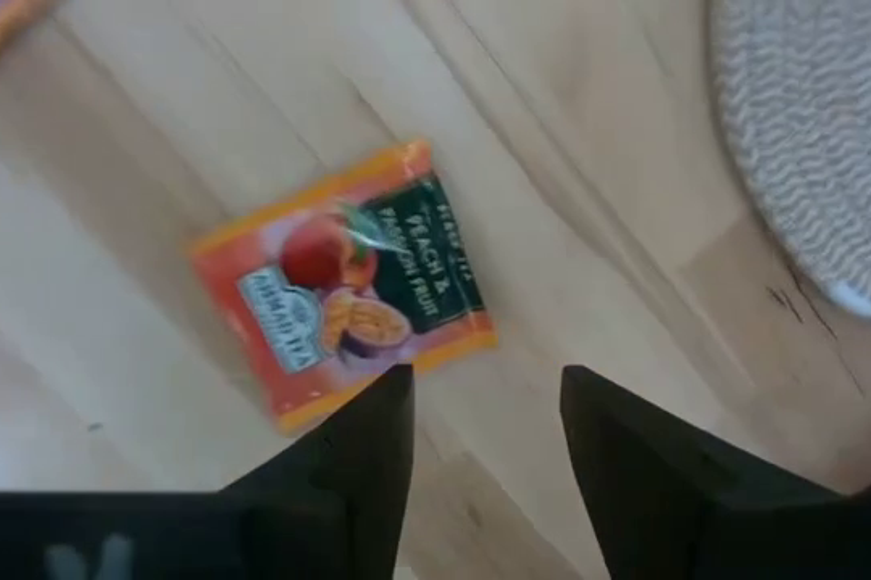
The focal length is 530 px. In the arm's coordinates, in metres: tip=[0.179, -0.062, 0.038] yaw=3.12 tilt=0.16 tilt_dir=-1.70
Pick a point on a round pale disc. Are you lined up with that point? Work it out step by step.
Round pale disc: pixel (857, 147)
Where the gripper would land: (471, 318)
Gap right in the picture ~ 0.113 m
Gap up in the picture ~ 0.051 m
Picture right, in the arm's axes = (cos(yaw), sin(yaw)) = (cos(3.12), sin(3.12)) = (-1.000, 0.022)
Picture up, in the arm's axes = (-sin(yaw), cos(yaw)) = (-0.022, -1.000)
Move = gap right * picture right + gap up * picture up = 0.113 * (-1.000, 0.022) + 0.051 * (-0.022, -1.000) = (-0.114, -0.049) m
Target = tip + move = (0.179, -0.062) + (-0.114, -0.049) = (0.065, -0.111) m
Distance to move = sqrt((-0.114)**2 + (-0.049)**2) = 0.124 m
Lined up (within 0.02 m)? 0.124 >= 0.02, so no
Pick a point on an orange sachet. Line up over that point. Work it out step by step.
Orange sachet: pixel (344, 306)
Where the gripper would land: (471, 318)
Gap right in the picture ~ -0.038 m
Gap up in the picture ~ 0.004 m
Picture right, in the arm's axes = (cos(yaw), sin(yaw)) = (cos(3.12), sin(3.12)) = (-1.000, 0.022)
Picture up, in the arm's axes = (-sin(yaw), cos(yaw)) = (-0.022, -1.000)
Move = gap right * picture right + gap up * picture up = -0.038 * (-1.000, 0.022) + 0.004 * (-0.022, -1.000) = (0.038, -0.005) m
Target = tip + move = (0.179, -0.062) + (0.038, -0.005) = (0.217, -0.067) m
Distance to move = sqrt(0.038**2 + (-0.005)**2) = 0.038 m
Lined up to begin with (within 0.02 m)? 0.038 >= 0.02, so no
